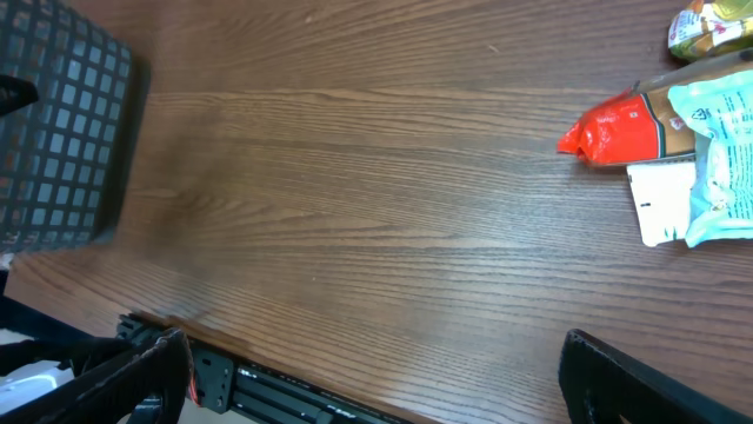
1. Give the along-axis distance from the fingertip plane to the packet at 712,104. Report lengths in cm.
22 cm or so.
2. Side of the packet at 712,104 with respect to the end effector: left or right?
For the packet at 712,104, it's right.
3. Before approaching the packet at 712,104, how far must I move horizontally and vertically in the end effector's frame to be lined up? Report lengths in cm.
You'd move 25 cm to the right and 3 cm up.
